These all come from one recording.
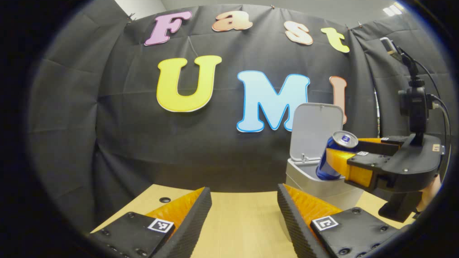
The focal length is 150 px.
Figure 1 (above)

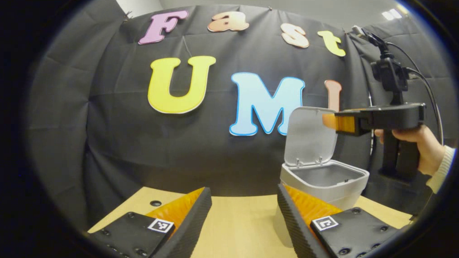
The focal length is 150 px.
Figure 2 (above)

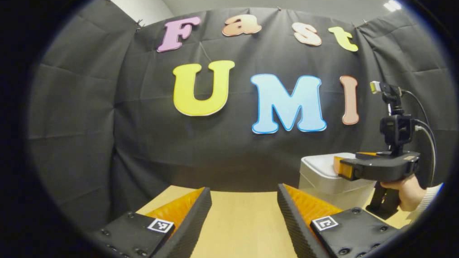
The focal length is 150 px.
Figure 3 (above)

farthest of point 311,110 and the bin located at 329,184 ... point 311,110
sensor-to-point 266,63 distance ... 0.721 metres
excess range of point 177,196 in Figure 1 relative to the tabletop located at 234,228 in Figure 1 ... 0.229 metres
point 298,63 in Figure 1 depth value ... 0.709 metres
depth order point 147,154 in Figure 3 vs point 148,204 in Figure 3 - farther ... point 147,154 in Figure 3
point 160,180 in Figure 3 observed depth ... 0.786 metres
